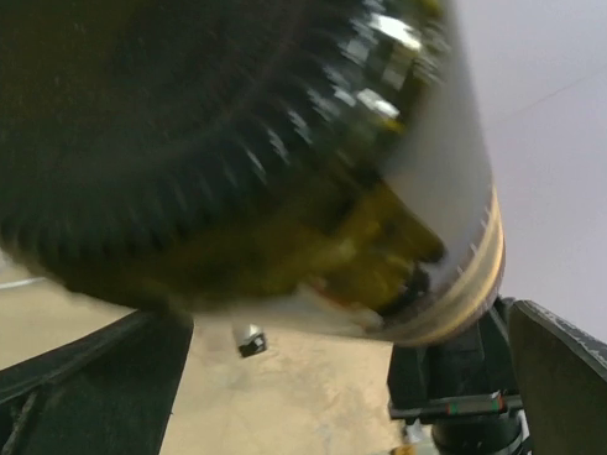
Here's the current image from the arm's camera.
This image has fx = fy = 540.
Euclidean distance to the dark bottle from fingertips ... 10.2 cm
